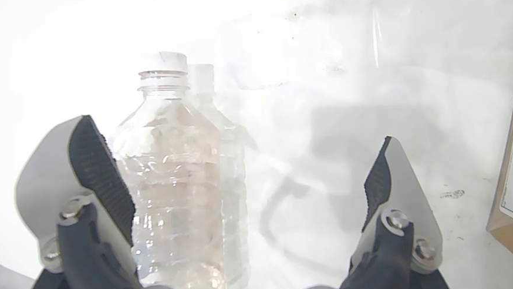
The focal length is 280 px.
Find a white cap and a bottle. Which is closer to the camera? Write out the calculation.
White cap: at (156, 61), depth ~ 16.2 cm
Bottle: at (232, 169), depth ~ 20.1 cm
Compare the depths: 16.2 < 20.1
Closer to the camera: white cap
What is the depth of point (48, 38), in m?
0.236
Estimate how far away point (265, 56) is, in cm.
18.6
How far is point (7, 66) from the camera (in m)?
0.253
